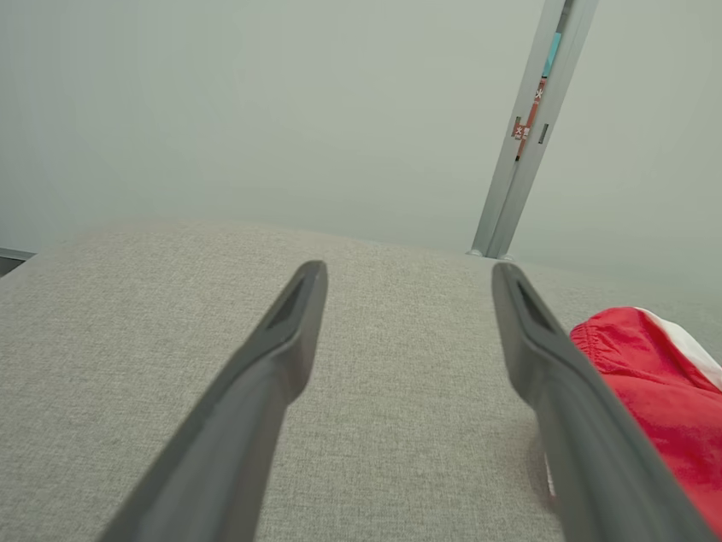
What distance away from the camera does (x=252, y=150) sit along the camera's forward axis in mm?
749

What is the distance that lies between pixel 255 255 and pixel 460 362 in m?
0.223

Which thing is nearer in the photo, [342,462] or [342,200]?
[342,462]

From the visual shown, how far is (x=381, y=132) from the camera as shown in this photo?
2.341 ft

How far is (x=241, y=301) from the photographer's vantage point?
1.141ft

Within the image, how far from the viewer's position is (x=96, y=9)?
0.659 meters

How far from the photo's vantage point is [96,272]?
0.372m

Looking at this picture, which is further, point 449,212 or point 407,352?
point 449,212

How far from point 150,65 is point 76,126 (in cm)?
18.7

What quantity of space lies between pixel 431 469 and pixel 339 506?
0.056 metres

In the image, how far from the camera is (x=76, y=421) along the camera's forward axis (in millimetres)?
244

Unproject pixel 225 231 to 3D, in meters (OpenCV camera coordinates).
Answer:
(-0.142, -0.044, 0.461)

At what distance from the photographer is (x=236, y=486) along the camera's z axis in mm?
63

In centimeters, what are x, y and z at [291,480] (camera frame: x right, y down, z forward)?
(-3.5, 10.9, 22.5)

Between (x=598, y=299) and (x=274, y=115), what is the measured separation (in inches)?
22.69

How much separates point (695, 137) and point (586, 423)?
2.870 feet

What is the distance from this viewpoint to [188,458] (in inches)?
2.44

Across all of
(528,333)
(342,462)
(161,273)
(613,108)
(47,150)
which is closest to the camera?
(528,333)

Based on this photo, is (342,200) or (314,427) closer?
(314,427)

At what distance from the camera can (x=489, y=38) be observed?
2.060 feet

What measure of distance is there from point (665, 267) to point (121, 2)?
1.097 metres

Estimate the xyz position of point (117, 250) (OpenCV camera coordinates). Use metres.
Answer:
(-0.224, -0.020, 0.405)

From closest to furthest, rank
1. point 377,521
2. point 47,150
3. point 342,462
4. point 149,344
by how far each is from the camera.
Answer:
point 377,521 < point 342,462 < point 149,344 < point 47,150
